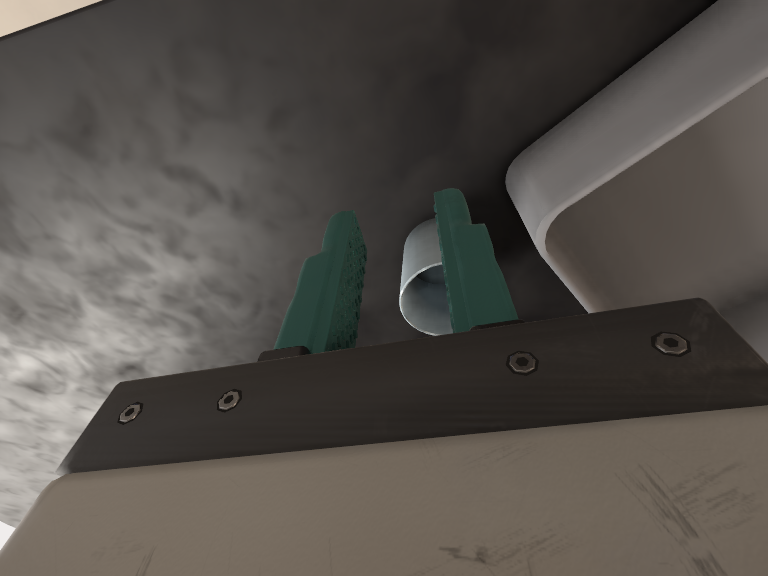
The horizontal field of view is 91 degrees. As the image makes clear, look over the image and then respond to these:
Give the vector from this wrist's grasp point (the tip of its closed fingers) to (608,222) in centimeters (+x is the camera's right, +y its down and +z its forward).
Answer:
(13.3, -1.5, 8.4)

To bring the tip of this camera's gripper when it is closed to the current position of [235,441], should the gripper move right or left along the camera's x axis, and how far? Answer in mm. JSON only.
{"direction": "left", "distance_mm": 29}

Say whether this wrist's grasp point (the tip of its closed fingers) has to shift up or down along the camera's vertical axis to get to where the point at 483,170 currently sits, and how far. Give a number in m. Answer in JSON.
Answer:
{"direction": "up", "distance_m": 0.043}

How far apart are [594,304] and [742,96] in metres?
0.124

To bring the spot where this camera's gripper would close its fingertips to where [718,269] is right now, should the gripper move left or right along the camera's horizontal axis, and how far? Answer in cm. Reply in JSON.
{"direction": "right", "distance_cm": 21.8}

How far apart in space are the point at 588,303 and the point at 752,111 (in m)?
0.129

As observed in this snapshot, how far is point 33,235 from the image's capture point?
0.262 metres

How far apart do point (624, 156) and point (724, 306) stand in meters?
0.204

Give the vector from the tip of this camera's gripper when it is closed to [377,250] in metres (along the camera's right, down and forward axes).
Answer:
(-0.010, 0.000, 0.109)

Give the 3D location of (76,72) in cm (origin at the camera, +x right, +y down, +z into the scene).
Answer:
(-16.0, -11.2, 19.7)

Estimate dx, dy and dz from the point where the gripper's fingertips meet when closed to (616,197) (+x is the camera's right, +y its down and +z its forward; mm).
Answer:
(132, -28, 74)

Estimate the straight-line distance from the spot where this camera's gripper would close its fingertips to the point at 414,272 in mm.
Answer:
57

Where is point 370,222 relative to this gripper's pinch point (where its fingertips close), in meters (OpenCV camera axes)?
(-0.015, -0.017, 0.096)

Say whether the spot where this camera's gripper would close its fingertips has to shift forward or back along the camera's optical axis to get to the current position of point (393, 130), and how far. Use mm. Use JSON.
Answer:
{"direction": "forward", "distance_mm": 59}

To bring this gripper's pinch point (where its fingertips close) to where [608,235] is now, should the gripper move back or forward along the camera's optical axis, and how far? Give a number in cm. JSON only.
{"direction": "forward", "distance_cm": 9.0}

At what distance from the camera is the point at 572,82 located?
192 millimetres

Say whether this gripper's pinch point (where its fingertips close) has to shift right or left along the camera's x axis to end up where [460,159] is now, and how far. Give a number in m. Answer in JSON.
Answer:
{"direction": "right", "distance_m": 0.038}

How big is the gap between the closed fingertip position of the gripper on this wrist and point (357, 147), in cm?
8.8

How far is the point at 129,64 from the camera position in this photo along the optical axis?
0.194m

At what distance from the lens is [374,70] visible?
191 millimetres
